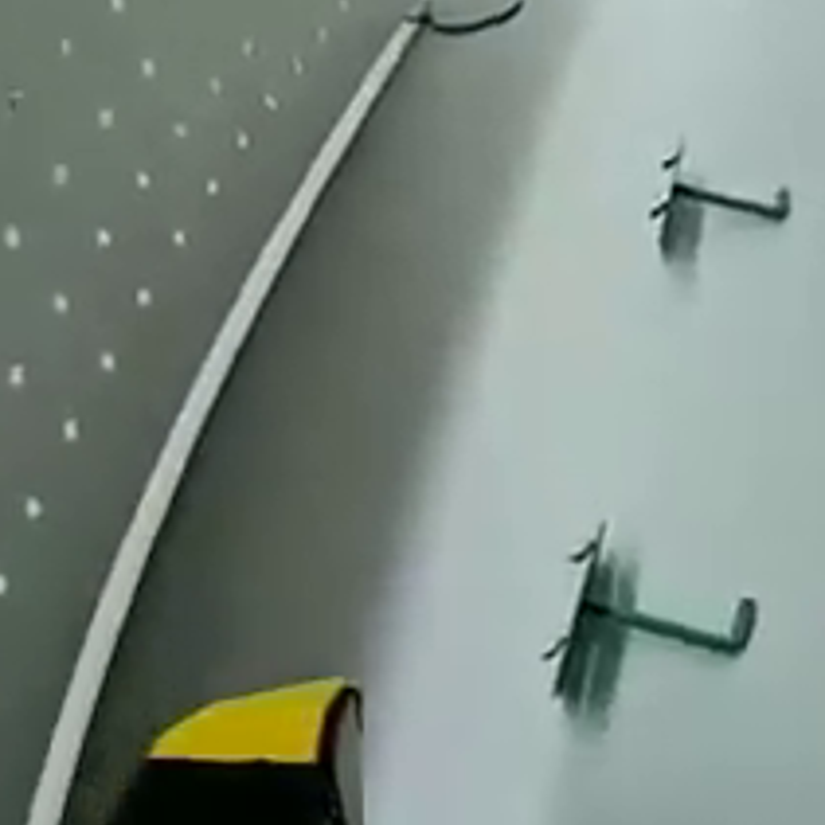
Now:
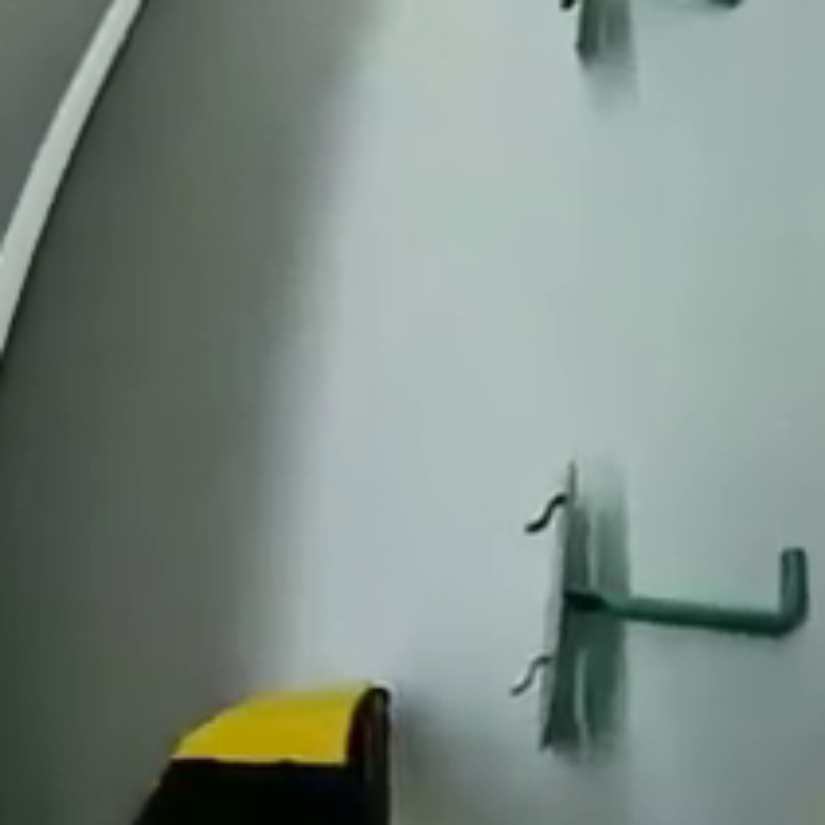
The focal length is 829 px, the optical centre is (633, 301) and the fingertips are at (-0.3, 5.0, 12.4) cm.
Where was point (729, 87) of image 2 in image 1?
[769, 283]
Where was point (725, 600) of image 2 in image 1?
[695, 624]
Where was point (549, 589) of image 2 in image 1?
[576, 599]
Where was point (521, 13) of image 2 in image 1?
[625, 213]
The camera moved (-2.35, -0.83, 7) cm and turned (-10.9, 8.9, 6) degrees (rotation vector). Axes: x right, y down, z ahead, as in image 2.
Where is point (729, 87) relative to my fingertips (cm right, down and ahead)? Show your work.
Match in image 1: (769, 283)
Lens distortion: small
Without the rotation = (769, 283) rotated by (10.9, -8.9, -6) degrees = (630, 116)
Disparity in x = 630 - 729 = -99 px
Pixels from centre = 630 - 633 = -3 px
Depth = (focal length * move right - pixels from centre * move ahead) / disparity = (829 * (-2.35) - (-3) * 7) / (-99) = (-1948.15 - (-21)) / (-99) = -1927.15 / (-99) = 19.5 cm
Right of the camera: about 2.3 cm
Down from the camera: about -5.2 cm
Offset = (right, down, depth) - fingertips = (2.3, -5.2, 19.5) - (-0.3, 5.0, 12.4) = (2.6, -10.2, 7.1) cm
Would the fingertips close on that exact spot? no
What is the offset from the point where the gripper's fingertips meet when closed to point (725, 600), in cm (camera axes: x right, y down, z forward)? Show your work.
Match in image 1: (695, 624)
Lens distortion: too large to triangulate
Depth: about 13.0 cm
Right of the camera: about 1.5 cm
Down from the camera: about 4.9 cm
Offset = (right, down, depth) - fingertips = (1.5, 4.9, 13.0) - (-0.3, 5.0, 12.4) = (1.8, -0.1, 0.6) cm
Would the fingertips close on that exact spot? maybe
